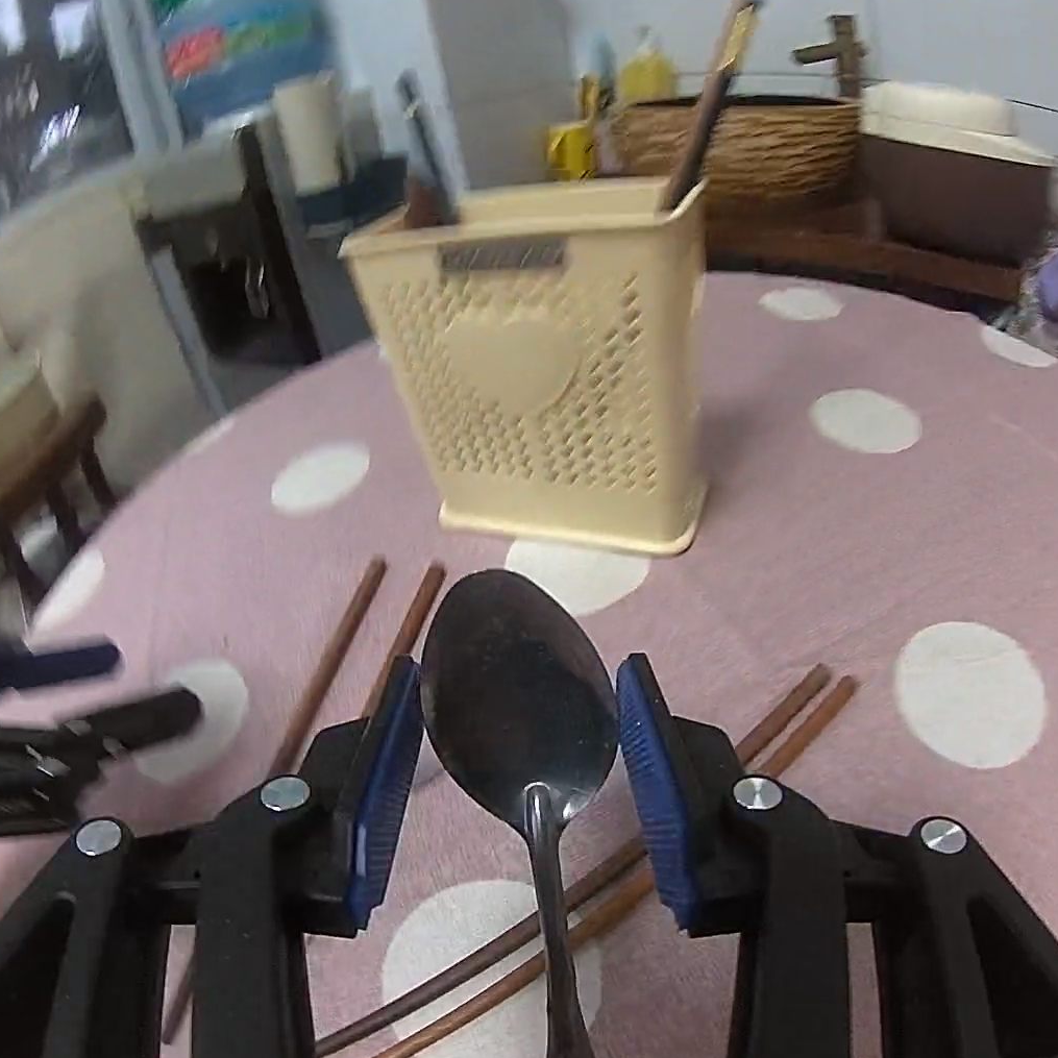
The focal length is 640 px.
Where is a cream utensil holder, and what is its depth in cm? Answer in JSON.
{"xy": [551, 400], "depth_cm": 25.7}
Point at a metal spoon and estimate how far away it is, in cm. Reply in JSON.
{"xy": [521, 679], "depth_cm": 12.0}
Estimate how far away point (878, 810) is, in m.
0.171
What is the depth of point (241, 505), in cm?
39.4
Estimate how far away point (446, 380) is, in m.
0.273
